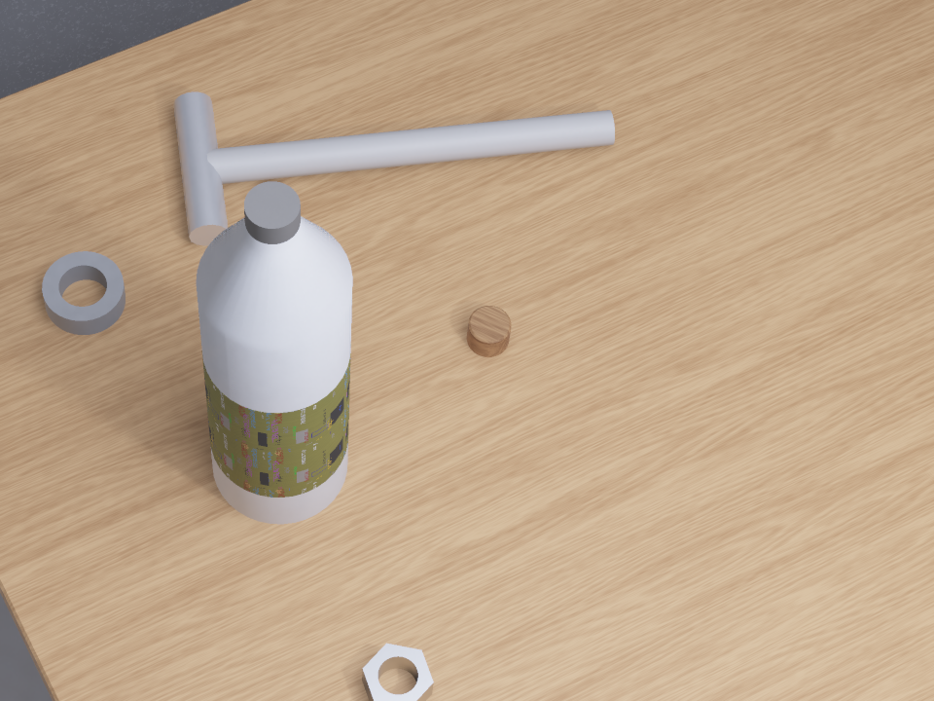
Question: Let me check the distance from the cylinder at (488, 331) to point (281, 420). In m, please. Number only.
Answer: 0.22

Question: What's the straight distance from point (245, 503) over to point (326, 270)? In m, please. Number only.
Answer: 0.25

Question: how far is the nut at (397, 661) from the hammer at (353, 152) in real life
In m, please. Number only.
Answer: 0.37

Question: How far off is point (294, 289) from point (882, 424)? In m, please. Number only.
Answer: 0.47

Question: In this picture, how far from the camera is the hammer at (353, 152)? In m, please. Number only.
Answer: 1.59

